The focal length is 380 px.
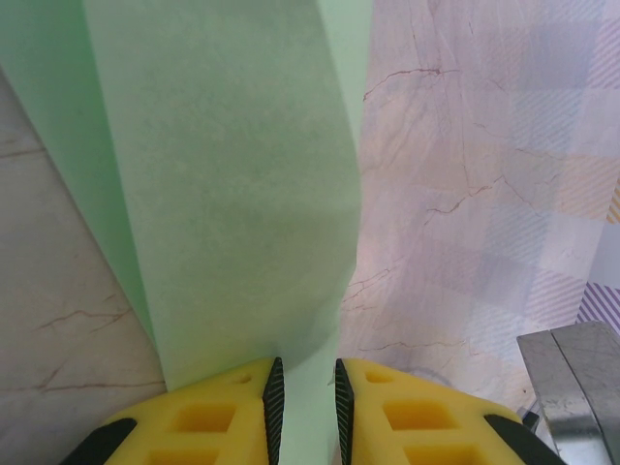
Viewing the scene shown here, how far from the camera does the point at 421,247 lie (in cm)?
13.5

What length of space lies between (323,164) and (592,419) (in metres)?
0.077

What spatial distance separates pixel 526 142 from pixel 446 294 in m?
0.090

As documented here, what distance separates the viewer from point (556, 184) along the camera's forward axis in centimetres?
25.1

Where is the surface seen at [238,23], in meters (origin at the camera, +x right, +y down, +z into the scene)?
(-0.011, -0.037, 0.066)

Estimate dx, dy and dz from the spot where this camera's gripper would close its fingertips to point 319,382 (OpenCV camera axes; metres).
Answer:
(0.003, 0.008, 0.016)

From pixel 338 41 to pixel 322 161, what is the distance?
1.04 inches

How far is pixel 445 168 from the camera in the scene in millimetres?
133

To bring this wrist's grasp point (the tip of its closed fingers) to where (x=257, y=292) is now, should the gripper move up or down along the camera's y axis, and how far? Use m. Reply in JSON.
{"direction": "up", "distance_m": 0.022}

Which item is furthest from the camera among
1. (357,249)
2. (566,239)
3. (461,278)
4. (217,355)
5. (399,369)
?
(566,239)

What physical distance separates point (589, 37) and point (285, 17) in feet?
0.776

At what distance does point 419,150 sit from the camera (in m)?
0.118

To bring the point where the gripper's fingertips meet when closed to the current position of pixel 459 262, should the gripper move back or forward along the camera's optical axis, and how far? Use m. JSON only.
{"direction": "forward", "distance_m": 0.070}

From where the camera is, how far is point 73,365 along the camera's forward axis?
60 mm

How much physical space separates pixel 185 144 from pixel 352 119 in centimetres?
4.4

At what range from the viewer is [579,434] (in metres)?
0.077

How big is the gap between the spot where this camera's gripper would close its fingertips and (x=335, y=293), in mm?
24

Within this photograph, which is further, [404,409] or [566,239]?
[566,239]

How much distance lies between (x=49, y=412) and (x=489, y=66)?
0.161m

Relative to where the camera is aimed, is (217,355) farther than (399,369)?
No

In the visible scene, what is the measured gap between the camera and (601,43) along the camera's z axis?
241 millimetres

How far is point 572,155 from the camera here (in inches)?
10.31

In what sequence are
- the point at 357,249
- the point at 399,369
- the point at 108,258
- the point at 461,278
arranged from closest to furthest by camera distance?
1. the point at 108,258
2. the point at 357,249
3. the point at 399,369
4. the point at 461,278

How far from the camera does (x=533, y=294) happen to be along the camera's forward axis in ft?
0.927

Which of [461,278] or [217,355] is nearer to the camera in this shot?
[217,355]

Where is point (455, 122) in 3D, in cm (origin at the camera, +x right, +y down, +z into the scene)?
(5.2, -3.8, 13.0)

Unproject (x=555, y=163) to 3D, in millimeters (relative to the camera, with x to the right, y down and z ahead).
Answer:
(157, -44, 236)
